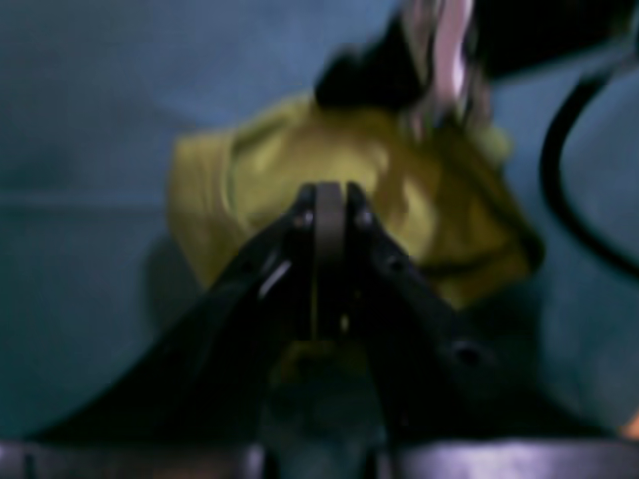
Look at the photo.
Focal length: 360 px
the point at (62, 179) z-depth ... 26.9 cm
line length the point at (62, 179) to the point at (278, 450) ... 24.2 cm
distance camera to the point at (63, 324) ... 24.4 cm
3D distance between the point at (574, 82) and the point at (63, 324) ... 39.7 cm
farther object (the point at (278, 450) | the point at (122, 248)) ... the point at (122, 248)
measured distance the point at (122, 248) to the point at (142, 322) ... 5.4 cm
the point at (574, 82) camera distance ... 25.8 cm
